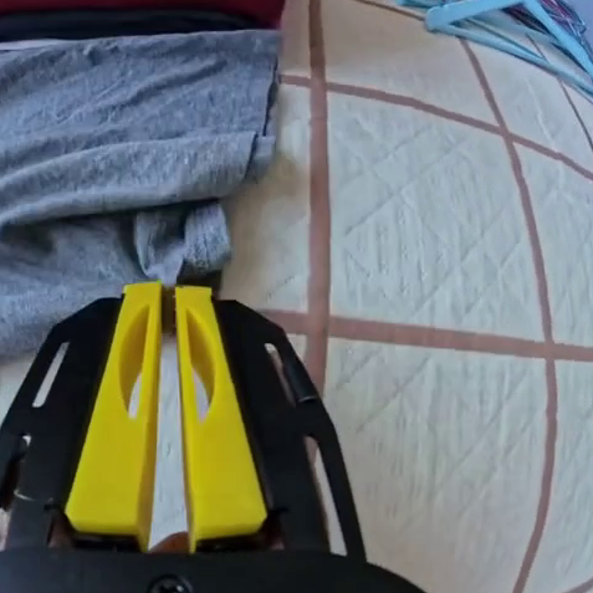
Depth reading at pixel column 381, row 103?
A) 26.0 centimeters B) 46.4 centimeters
Answer: A
Depth reading at pixel column 434, row 98?
A) 122.6 centimeters B) 256.5 centimeters C) 58.6 centimeters D) 28.0 centimeters
Answer: D
Depth reading at pixel column 351, row 195?
A) 14.9 centimeters B) 22.1 centimeters
Answer: B
Depth reading at pixel column 366, row 226?
A) 12.2 centimeters B) 21.6 centimeters C) 38.1 centimeters D) 6.9 centimeters
Answer: B
Depth reading at pixel column 59, row 146?
A) 18.0 centimeters B) 9.5 centimeters
Answer: A
Depth reading at pixel column 456, row 377?
A) 19.9 centimeters B) 175.8 centimeters C) 41.1 centimeters D) 85.0 centimeters
Answer: A
How far off is pixel column 219, row 113 from whoever took this picture?
A) 43.1 centimeters B) 21.6 centimeters C) 30.5 centimeters
Answer: B
How much distance lies between pixel column 456, row 377 and pixel column 219, row 113, point to point?
A) 140.7 centimeters B) 40.6 centimeters C) 21.8 centimeters D) 75.5 centimeters
Answer: C
